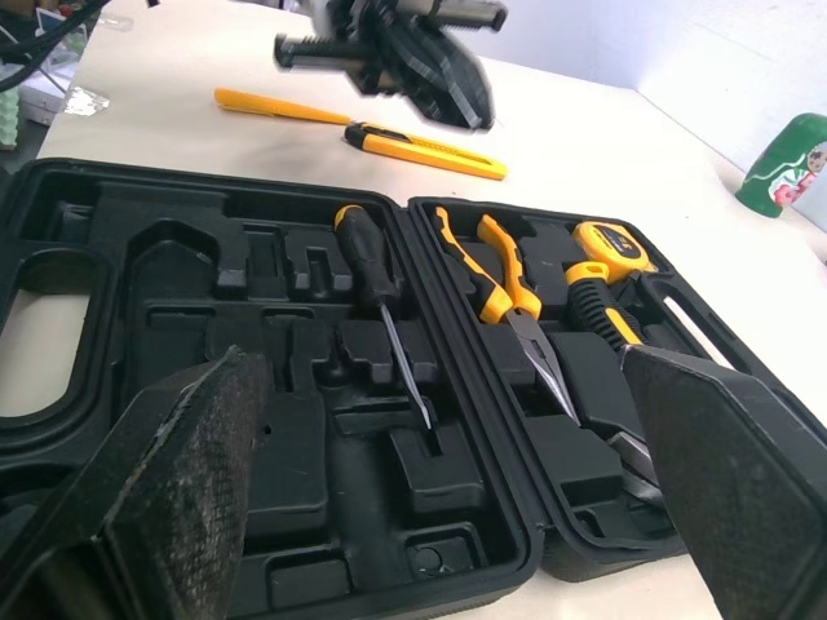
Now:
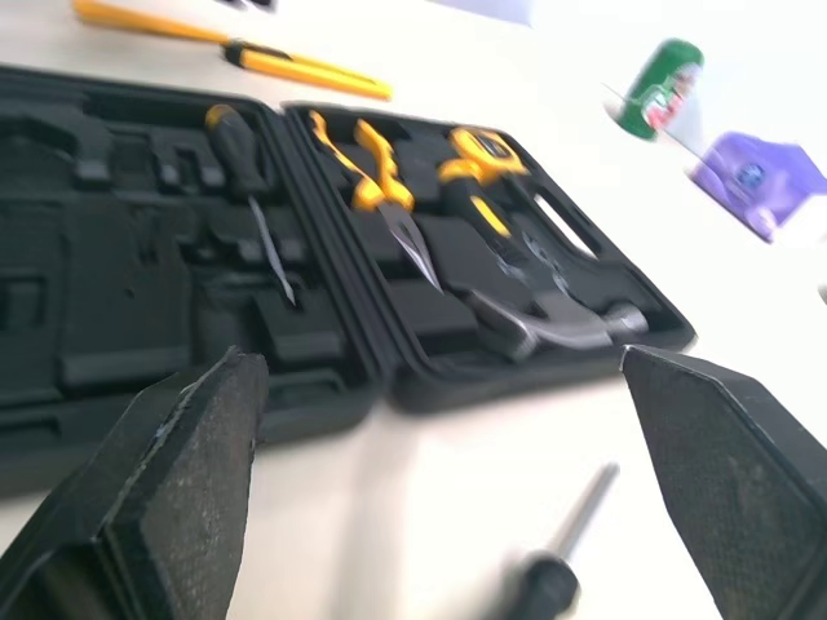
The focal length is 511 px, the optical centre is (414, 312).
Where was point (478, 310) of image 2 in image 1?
[625, 456]
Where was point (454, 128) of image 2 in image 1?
[579, 223]
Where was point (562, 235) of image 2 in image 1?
[705, 353]
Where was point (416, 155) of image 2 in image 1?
[542, 255]
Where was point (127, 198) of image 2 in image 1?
[261, 305]
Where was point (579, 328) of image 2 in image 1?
hidden
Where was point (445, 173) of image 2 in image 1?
[574, 277]
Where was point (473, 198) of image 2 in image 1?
[605, 306]
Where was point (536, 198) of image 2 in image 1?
[670, 303]
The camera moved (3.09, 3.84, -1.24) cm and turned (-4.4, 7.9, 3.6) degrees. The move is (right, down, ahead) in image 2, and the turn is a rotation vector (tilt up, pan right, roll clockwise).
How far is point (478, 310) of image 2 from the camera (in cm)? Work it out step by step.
Match in image 1: (625, 456)
Lens distortion: small
With the camera's turn undone = (625, 456) rotated by (4.4, -7.9, -3.6) degrees = (550, 398)
Disparity in y = 398 - 310 = 88 px
Pixels from centre = 398 - 312 = 86 px
Depth = (focal length * move down - pixels from centre * move ahead) / disparity = (511 * 3.84 - 86 * (-1.24)) / 88 = (1962.24 - (-106.64)) / 88 = 2068.88 / 88 = 23.5 cm
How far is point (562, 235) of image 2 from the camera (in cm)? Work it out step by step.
Match in image 1: (705, 353)
Lens distortion: small
With the camera's turn undone = (705, 353) rotated by (4.4, -7.9, -3.6) degrees = (618, 297)
Disparity in y = 297 - 235 = 62 px
Pixels from centre = 297 - 312 = -15 px
Depth = (focal length * move down - pixels from centre * move ahead) / disparity = (511 * 3.84 - (-15) * (-1.24)) / 62 = (1962.24 - 18.6) / 62 = 1943.64 / 62 = 31.3 cm
